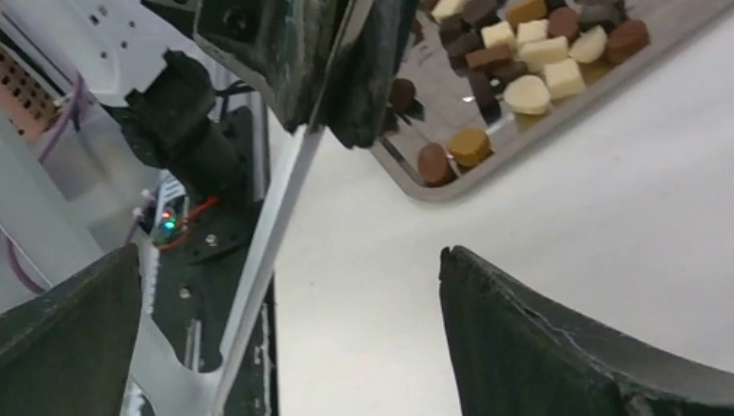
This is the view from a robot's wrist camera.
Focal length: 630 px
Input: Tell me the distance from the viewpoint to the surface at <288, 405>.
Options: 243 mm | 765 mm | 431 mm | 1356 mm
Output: 431 mm
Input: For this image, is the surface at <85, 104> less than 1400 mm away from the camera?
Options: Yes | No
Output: Yes
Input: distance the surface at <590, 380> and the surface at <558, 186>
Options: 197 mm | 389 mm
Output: 389 mm
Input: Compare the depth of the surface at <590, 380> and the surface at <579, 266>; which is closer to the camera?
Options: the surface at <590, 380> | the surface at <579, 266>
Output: the surface at <590, 380>
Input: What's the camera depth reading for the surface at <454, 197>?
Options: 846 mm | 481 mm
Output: 481 mm
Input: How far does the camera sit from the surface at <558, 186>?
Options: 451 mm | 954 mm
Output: 451 mm
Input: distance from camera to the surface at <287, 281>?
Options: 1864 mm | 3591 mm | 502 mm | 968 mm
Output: 502 mm
